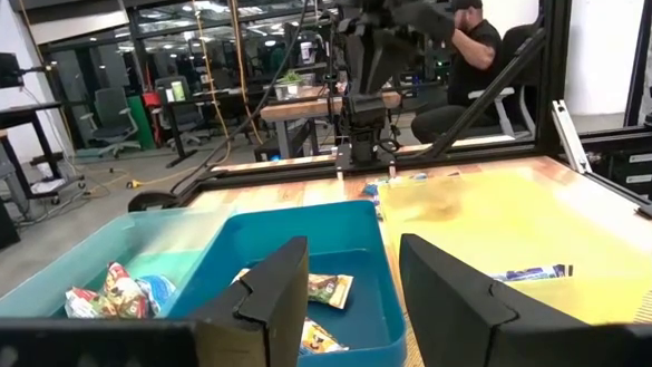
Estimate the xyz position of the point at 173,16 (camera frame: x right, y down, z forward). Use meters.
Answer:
(-1.808, -1.979, 4.265)

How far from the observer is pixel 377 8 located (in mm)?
441

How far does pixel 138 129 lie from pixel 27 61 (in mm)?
1350

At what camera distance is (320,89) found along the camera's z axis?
2278 mm

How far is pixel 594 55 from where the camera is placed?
115.02 inches

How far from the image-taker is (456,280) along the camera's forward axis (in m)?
0.074

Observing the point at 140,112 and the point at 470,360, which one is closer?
the point at 470,360

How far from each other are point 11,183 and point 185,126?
1799 millimetres

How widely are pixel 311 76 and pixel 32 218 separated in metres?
2.956

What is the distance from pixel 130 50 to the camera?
437.1cm

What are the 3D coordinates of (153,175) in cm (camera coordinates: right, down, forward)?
(-180.9, -8.1, 375.7)

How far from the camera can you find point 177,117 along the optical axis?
4.385m

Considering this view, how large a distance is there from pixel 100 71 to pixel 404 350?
17.280ft

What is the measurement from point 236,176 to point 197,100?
3563 millimetres

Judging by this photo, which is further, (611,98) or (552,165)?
(611,98)

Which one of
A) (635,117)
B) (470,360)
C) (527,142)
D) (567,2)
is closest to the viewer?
(470,360)

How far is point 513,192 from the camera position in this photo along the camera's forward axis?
0.477 m

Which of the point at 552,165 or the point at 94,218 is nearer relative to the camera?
the point at 552,165

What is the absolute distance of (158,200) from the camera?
68.6 centimetres

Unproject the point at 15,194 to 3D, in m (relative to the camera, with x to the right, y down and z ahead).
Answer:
(-2.771, 0.099, 3.162)

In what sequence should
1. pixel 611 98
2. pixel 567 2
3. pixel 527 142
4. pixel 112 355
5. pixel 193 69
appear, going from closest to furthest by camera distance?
pixel 112 355
pixel 567 2
pixel 527 142
pixel 611 98
pixel 193 69

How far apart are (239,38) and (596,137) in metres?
4.120

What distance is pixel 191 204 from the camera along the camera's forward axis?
725 mm
